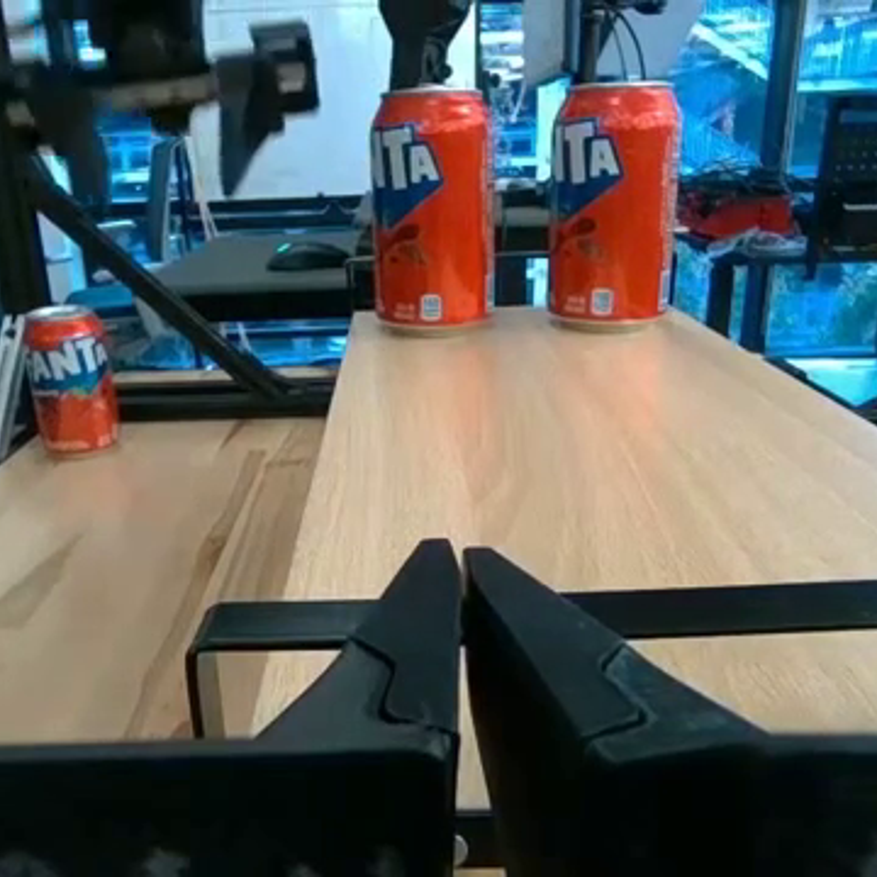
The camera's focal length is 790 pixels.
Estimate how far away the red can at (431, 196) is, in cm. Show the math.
Actual size ≈ 12.1 cm
Opposite edges: (431, 88), (431, 330)
Size in the image = 330 - 88 = 242 px
Distance from the camera = focal length * actual size / size in the image = 790 * 12.1 / 242 = 39.5 cm
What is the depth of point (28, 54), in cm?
43.2
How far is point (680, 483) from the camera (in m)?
0.24
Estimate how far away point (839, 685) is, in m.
0.15
